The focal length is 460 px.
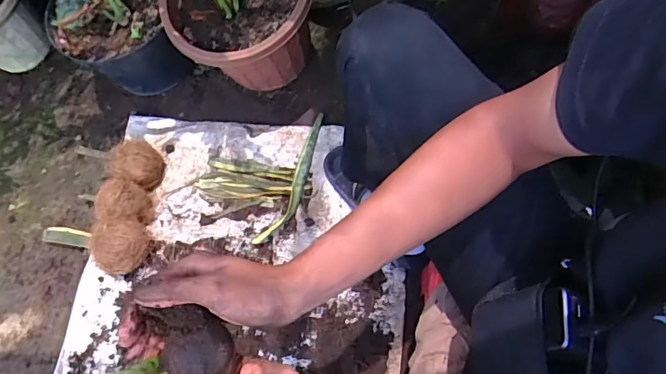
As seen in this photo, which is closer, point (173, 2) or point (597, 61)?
point (597, 61)

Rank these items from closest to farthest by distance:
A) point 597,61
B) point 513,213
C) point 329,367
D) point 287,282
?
point 597,61, point 287,282, point 513,213, point 329,367

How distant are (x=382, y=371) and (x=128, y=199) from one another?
22.51 inches

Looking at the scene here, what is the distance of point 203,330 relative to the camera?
35.3cm

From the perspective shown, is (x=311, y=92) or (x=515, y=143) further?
(x=311, y=92)

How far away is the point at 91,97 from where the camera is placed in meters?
1.090

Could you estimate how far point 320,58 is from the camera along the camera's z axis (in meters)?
1.034

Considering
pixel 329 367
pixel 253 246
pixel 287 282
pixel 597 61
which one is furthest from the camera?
pixel 253 246

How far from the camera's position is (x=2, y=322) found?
88.9 cm

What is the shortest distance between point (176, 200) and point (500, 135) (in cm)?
74.0

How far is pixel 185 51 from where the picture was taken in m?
0.859

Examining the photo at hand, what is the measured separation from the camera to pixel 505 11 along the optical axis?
0.916 m

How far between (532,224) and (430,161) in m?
0.186

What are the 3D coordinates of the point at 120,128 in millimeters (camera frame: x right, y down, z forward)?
(-486, -134, 1051)

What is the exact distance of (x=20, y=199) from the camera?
99.3cm

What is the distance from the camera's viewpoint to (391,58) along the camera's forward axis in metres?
0.444

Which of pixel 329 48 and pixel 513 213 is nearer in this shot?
pixel 513 213

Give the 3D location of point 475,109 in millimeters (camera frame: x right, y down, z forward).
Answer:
(127, -69, 412)

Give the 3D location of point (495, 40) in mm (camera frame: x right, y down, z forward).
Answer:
(324, -293, 930)

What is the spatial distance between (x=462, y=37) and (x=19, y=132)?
1.016 m

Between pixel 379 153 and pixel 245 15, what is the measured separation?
0.525 metres

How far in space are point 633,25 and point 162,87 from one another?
963 millimetres

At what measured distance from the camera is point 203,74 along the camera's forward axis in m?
1.078
